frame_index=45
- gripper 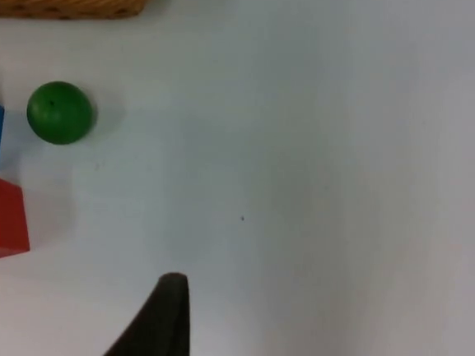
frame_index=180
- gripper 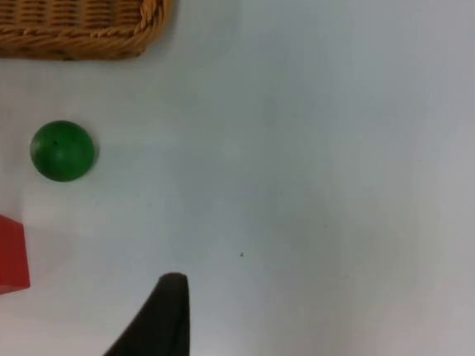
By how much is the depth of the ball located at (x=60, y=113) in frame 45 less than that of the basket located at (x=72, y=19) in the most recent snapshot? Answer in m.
0.068 meters
